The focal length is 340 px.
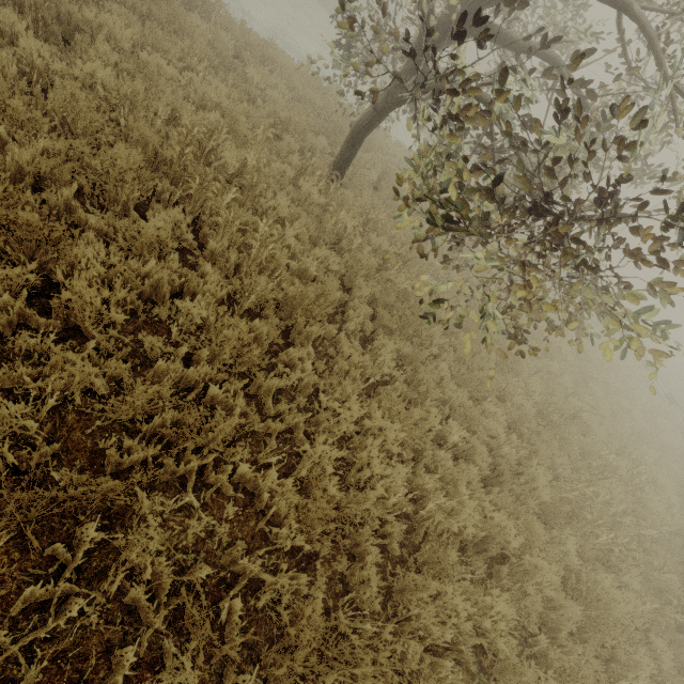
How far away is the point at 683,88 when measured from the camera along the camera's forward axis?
16.5 ft

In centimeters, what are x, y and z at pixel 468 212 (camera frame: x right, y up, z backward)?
(144, 148, -389)

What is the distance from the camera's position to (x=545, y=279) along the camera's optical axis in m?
4.07

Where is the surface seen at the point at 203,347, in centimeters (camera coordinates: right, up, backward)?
(-145, -6, -359)

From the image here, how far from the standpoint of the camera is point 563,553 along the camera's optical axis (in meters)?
5.39

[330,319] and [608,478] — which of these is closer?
[330,319]

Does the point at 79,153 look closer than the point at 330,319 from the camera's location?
Yes

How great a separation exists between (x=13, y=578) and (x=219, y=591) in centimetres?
134

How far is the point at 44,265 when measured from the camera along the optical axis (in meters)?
3.20

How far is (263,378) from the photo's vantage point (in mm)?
3764

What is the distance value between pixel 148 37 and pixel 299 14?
23409mm

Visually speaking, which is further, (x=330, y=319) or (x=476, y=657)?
(x=330, y=319)

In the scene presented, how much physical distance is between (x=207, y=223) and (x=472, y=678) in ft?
20.3

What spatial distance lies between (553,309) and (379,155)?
1029 cm

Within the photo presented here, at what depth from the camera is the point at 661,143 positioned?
5.35m

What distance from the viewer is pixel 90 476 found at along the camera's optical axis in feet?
8.75

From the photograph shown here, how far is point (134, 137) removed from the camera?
4.41 meters

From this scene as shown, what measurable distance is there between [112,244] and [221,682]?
160 inches

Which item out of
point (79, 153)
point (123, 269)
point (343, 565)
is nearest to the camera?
point (343, 565)

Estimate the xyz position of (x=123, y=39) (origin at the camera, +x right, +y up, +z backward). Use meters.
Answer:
(-3.57, 4.95, -5.59)

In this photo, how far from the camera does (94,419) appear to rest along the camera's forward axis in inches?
114

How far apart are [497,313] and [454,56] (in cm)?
274

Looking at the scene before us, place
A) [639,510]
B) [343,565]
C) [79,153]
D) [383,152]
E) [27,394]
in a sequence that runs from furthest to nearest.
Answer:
[383,152]
[639,510]
[79,153]
[343,565]
[27,394]
